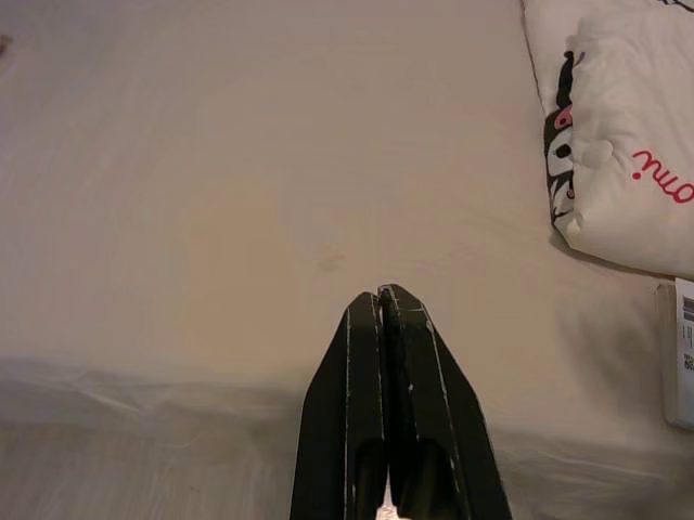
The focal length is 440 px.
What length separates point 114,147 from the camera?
1.890 ft

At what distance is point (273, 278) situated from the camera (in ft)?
1.518

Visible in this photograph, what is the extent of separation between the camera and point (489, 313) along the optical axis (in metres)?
0.440

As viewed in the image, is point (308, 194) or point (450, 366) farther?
point (308, 194)

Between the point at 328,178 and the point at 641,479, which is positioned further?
the point at 328,178

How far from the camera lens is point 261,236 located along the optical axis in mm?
489

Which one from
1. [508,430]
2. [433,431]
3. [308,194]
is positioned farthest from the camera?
[308,194]

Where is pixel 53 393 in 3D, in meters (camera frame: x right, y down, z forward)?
(-0.295, 0.135, 0.442)

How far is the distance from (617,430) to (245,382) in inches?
13.40

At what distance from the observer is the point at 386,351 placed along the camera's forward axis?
0.083 m

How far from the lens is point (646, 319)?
439 millimetres

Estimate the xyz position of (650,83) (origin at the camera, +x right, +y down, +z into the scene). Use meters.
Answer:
(0.320, -0.186, 0.470)

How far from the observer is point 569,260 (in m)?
0.469

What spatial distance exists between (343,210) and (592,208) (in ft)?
0.835

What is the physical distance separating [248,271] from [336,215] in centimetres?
11.6

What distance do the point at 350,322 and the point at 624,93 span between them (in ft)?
1.673

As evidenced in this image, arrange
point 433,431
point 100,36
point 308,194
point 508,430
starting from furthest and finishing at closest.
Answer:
1. point 100,36
2. point 308,194
3. point 508,430
4. point 433,431

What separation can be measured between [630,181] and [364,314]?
43.5 centimetres

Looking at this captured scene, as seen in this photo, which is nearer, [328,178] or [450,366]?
[450,366]

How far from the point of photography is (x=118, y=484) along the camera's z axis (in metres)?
0.810

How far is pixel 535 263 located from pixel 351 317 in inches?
16.76

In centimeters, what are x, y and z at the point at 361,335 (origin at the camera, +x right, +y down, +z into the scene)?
(0.2, 1.4, 8.3)

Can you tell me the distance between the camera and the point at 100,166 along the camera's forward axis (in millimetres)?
557
